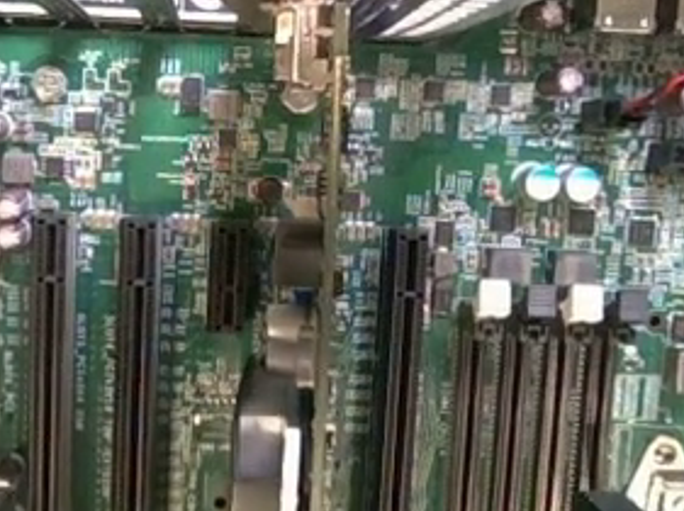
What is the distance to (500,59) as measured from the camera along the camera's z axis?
9.02 inches

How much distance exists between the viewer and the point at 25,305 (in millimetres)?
220

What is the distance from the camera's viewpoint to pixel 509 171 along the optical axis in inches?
9.14

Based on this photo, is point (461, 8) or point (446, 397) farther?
point (446, 397)

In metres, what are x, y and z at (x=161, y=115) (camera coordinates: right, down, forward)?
(-0.042, -0.033, 0.220)

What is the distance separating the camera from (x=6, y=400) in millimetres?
221

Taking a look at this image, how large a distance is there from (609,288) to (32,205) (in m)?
0.138

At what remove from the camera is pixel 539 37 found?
0.229 m

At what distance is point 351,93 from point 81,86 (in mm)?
63

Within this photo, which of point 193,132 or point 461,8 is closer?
point 461,8

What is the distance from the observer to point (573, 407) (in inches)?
9.42

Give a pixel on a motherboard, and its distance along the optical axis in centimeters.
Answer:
(585, 181), 22.6 centimeters

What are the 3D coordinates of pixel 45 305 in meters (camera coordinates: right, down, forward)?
(-0.068, 0.011, 0.214)

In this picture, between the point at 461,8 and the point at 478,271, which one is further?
the point at 478,271

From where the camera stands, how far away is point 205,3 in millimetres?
190

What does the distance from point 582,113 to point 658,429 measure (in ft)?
0.261

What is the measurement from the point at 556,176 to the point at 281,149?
63 mm

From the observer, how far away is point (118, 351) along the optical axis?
0.728 feet
